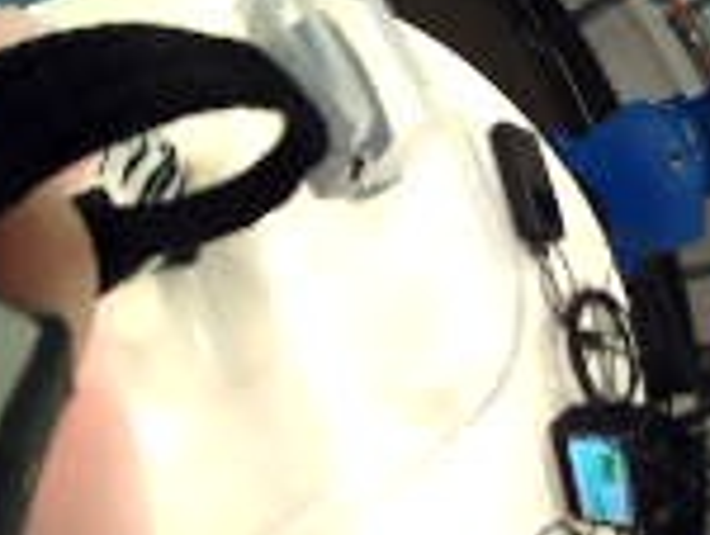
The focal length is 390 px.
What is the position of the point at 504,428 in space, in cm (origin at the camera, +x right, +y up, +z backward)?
(14.0, -14.8, -32.3)

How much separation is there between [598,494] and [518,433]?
4.64 inches

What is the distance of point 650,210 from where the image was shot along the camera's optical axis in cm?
81.8

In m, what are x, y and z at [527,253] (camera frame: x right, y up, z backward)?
(0.189, 0.019, -0.401)

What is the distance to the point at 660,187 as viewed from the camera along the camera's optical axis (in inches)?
31.01

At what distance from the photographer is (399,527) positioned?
25.0cm

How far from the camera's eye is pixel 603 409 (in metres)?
0.315

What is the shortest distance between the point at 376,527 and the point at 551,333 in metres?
0.275

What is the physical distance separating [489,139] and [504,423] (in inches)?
12.26

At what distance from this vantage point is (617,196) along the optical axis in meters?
0.882

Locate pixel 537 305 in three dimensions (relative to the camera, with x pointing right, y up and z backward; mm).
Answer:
(195, -37, -385)

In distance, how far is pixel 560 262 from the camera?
425mm

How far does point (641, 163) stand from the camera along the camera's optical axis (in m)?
0.816

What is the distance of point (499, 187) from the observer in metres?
0.404

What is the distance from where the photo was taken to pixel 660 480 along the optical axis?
0.252 m
